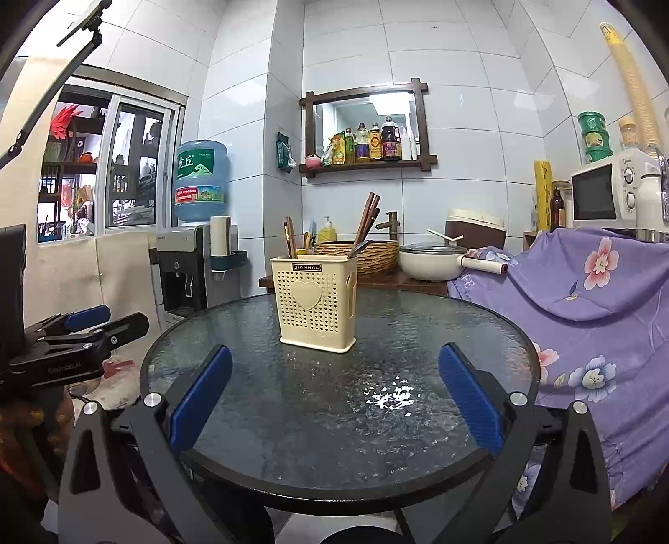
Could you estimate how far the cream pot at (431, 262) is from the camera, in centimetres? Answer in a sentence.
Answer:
The camera is 88.9 cm from the cream pot at (431, 262).
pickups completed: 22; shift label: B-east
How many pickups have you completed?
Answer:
I have completed 22 pickups.
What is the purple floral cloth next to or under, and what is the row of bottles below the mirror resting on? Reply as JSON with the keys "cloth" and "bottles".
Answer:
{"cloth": "under the white microwave", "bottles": "on a dark wooden shelf"}
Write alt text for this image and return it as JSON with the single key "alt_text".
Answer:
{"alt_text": "Gripper's view of a cream perforated basket on a round dark glass table in a white-tiled kitchen"}
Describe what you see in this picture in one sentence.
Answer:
Two gripper jaws with blue pads reach toward a round glass-topped table holding a cream perforated basket, in a white-tiled kitchen with a mirror, a water dispenser and a counter of cookware behind it.
